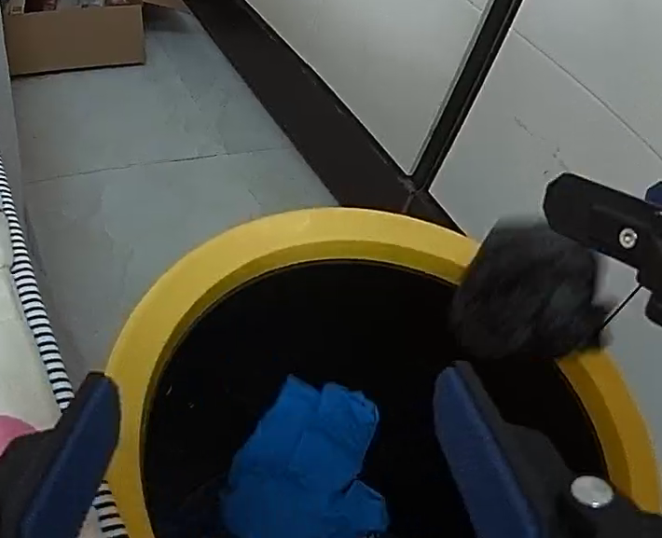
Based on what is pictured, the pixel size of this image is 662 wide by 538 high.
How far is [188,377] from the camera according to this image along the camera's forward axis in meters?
0.28

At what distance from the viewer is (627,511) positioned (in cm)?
7.2

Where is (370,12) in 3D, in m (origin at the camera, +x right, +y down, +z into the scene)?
(0.077, -0.453, 0.946)

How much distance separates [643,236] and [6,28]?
133.9 cm

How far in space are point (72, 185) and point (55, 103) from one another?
276 mm

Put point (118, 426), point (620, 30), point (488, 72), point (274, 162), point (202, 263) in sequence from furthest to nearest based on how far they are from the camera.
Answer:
point (274, 162) → point (488, 72) → point (620, 30) → point (202, 263) → point (118, 426)

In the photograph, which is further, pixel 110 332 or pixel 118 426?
pixel 110 332

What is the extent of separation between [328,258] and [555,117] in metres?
0.54

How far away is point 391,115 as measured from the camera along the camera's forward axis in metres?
0.97

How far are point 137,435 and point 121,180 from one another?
93.5 cm

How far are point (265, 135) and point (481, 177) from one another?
0.59 meters

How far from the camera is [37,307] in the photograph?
19.8 centimetres

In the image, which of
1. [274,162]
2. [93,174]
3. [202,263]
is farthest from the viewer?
[274,162]

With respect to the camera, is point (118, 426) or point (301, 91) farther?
point (301, 91)

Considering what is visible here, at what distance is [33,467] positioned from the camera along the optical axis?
0.08 metres

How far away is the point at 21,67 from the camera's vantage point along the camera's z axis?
1.14 meters

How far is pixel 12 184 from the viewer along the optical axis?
25.0cm

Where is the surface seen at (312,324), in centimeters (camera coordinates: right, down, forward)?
(-1.0, 3.3, 33.3)

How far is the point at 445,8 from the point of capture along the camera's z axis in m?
0.80

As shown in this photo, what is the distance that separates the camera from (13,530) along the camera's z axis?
0.07 m

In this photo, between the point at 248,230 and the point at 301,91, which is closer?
the point at 248,230

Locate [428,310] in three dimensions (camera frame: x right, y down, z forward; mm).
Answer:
(58, 25, 337)

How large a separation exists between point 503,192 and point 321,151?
469 millimetres
